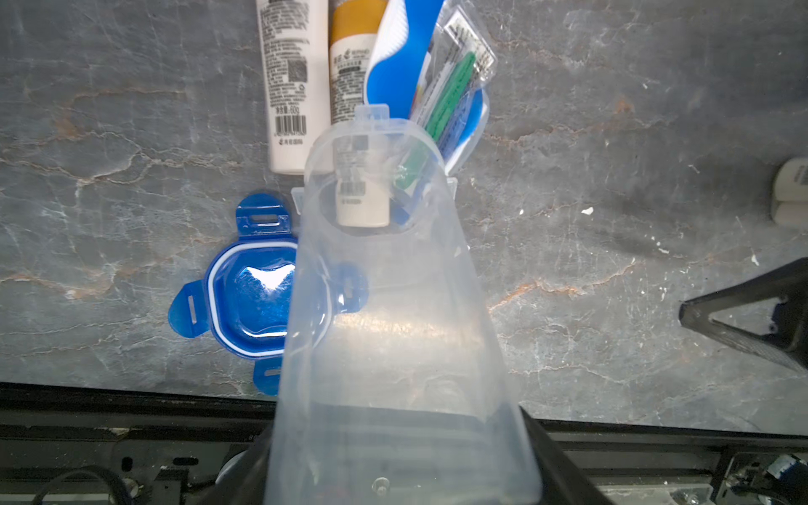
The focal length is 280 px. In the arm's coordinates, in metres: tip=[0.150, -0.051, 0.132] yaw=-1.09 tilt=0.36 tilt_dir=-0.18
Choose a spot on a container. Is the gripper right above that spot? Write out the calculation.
Container: pixel (400, 425)
Where the gripper would land: (364, 294)
Offset right in the image ~ -0.008 m (measured parallel to the ground, though from here the point appears right of the landing spot)
Offset up in the image ~ 0.026 m (measured parallel to the ground, though from here the point appears below the landing spot)
Image right, in the arm's axes = (cos(yaw), sin(yaw)) = (cos(-1.09), sin(-1.09)) = (0.462, -0.887)
Image up, in the arm's axes = (-sin(yaw), cos(yaw)) = (0.887, 0.462)
Move = offset right * image right + offset up * image up = -0.008 * (0.462, -0.887) + 0.026 * (0.887, 0.462) = (0.019, 0.019) m
New position = tip + move = (0.150, -0.051) + (0.019, 0.019) = (0.169, -0.032) m
Distance to move = sqrt(0.019**2 + 0.019**2) = 0.027 m
Lined up (within 0.02 m)? 0.027 >= 0.02, so no
